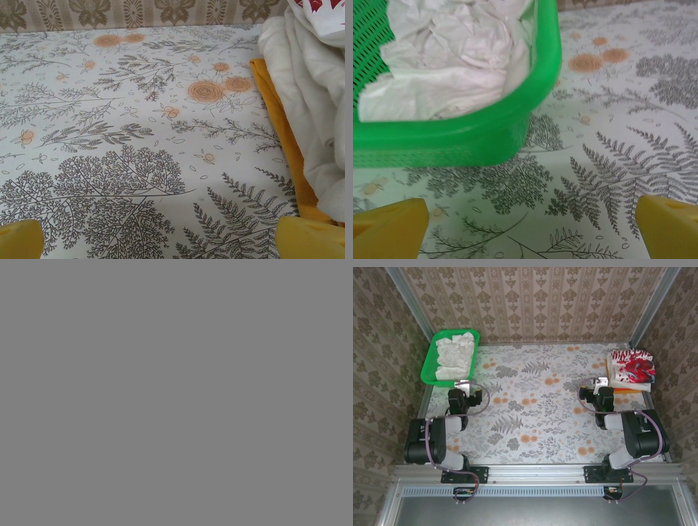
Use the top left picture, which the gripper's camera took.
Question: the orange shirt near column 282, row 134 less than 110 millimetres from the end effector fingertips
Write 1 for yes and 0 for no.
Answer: 0

